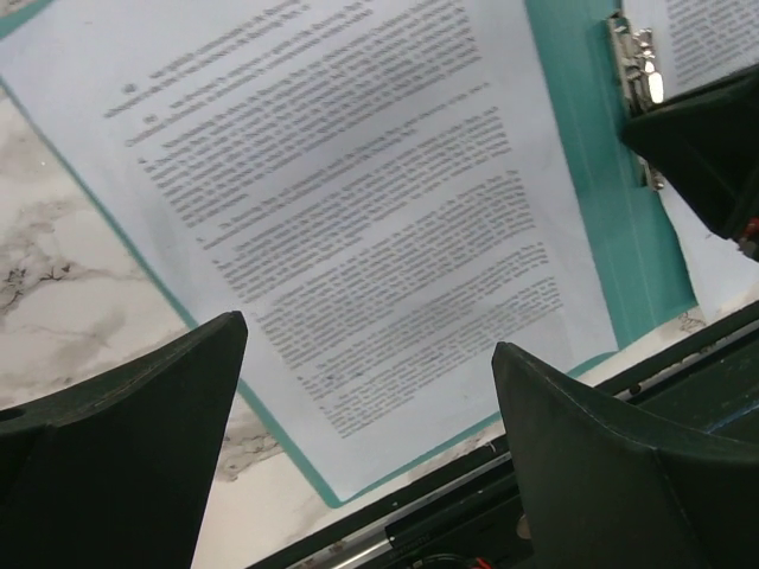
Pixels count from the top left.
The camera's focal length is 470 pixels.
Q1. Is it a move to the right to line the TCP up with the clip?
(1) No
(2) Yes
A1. (2)

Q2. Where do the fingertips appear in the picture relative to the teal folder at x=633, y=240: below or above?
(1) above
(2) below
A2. (2)

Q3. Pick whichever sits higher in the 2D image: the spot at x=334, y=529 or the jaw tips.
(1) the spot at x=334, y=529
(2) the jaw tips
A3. (2)

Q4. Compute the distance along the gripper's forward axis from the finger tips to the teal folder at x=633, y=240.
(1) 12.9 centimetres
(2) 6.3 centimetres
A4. (1)

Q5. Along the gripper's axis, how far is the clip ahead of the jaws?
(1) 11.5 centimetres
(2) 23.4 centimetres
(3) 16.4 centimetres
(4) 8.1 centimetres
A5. (3)

